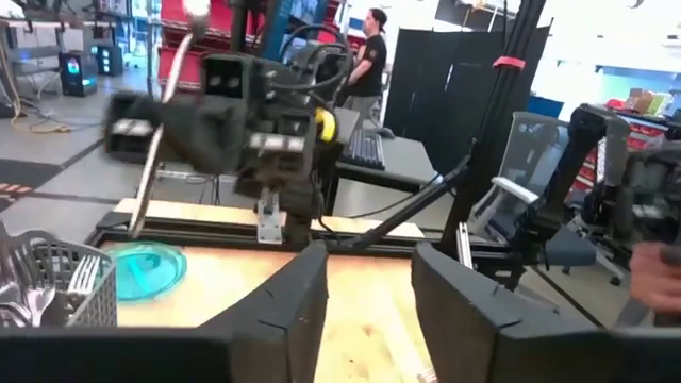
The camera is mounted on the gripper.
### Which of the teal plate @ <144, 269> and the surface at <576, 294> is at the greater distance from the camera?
surface at <576, 294>

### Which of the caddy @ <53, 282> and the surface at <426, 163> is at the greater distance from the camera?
surface at <426, 163>

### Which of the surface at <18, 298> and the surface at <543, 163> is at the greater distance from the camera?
surface at <543, 163>

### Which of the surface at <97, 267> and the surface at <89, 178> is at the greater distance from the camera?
surface at <89, 178>

